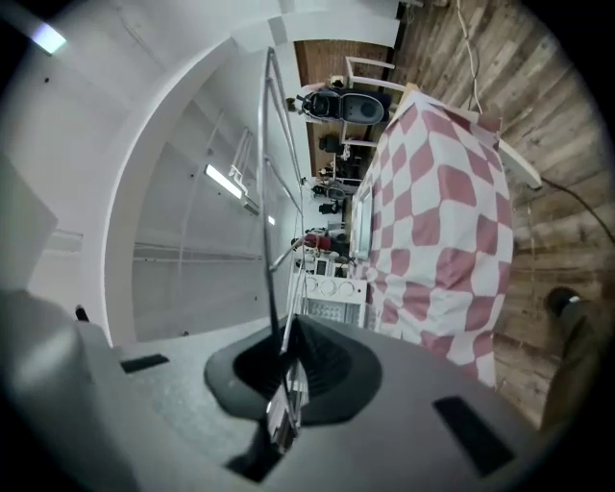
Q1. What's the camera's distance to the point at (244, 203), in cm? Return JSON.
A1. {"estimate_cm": 336.9}

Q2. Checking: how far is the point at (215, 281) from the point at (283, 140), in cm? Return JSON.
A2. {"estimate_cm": 398.0}

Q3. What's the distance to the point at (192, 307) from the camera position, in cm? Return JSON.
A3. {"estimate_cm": 268.2}

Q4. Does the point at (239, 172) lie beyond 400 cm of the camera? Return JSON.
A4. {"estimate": false}

